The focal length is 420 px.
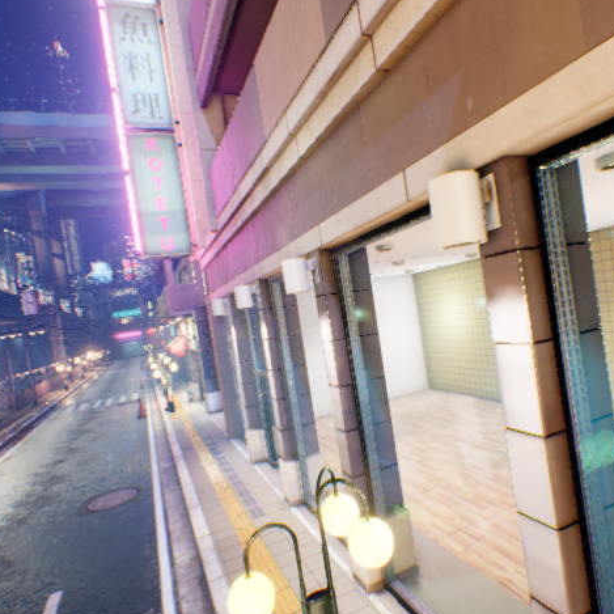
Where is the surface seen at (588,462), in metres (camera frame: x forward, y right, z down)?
(2.46, 1.73, 0.96)

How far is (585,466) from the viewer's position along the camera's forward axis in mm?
2450

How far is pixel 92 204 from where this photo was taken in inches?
2548

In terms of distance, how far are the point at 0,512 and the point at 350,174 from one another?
1198cm

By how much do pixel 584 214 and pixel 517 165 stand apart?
505 cm

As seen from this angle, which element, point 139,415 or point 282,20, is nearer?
point 282,20

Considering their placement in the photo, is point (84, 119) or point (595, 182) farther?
point (84, 119)

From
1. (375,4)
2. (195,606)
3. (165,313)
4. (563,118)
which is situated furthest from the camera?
(165,313)

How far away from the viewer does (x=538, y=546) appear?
101 inches

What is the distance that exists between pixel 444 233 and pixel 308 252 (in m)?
3.05

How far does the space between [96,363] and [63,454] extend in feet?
214

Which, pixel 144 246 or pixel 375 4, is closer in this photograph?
pixel 375 4

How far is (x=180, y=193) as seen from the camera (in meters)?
12.1

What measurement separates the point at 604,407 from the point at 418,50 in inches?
109

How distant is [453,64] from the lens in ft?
8.83

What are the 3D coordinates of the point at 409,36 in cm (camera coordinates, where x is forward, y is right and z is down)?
(290, 71, -187)

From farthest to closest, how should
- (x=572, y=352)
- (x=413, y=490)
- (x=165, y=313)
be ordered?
(x=165, y=313)
(x=413, y=490)
(x=572, y=352)

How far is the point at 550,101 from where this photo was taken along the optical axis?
2103 mm

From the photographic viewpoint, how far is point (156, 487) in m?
10.5

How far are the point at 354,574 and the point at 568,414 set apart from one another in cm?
411

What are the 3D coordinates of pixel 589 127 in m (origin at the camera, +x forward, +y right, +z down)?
(2.17, 1.50, -0.95)

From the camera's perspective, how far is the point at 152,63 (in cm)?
1208

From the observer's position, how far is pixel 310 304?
14.3 m
